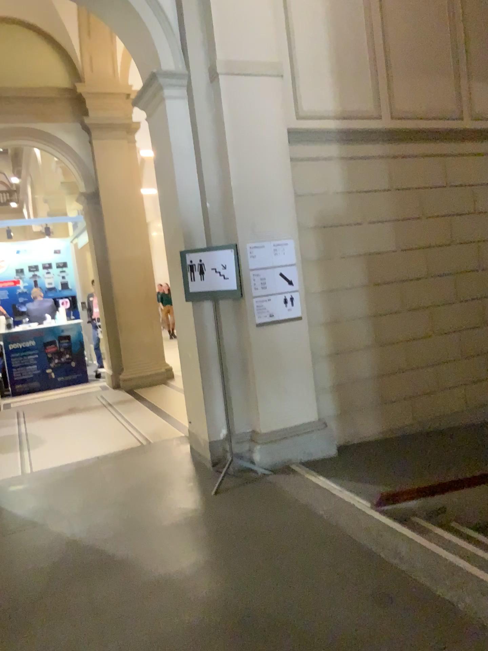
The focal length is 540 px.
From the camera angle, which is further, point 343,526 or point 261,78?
point 261,78

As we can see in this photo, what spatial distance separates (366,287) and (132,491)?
264cm

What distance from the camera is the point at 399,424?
16.3 feet

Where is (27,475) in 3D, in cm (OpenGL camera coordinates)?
(-194, -135, -484)

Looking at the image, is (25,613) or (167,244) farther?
(167,244)

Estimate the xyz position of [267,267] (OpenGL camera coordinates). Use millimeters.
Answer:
(177, 456, -4379)

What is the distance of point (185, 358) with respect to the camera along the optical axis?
4.77 meters

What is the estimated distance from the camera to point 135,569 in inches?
119

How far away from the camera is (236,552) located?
3.10 metres

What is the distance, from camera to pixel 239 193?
4305mm

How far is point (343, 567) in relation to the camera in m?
2.81

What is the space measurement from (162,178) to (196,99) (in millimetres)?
677

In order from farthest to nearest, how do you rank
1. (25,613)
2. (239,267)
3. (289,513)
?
(239,267), (289,513), (25,613)

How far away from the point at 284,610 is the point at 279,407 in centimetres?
206

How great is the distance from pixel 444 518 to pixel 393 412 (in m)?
1.41

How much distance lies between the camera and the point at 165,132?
448 cm

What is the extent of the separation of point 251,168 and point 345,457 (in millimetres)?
2471

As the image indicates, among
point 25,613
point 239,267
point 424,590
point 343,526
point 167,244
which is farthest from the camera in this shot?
point 167,244

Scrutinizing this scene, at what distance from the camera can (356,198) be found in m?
4.88

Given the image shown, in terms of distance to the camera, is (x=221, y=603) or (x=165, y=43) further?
(x=165, y=43)

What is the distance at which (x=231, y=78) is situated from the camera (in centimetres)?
420

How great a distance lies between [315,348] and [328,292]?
1.75 ft

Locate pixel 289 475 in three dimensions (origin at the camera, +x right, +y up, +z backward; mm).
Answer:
(343, -1163, -4156)
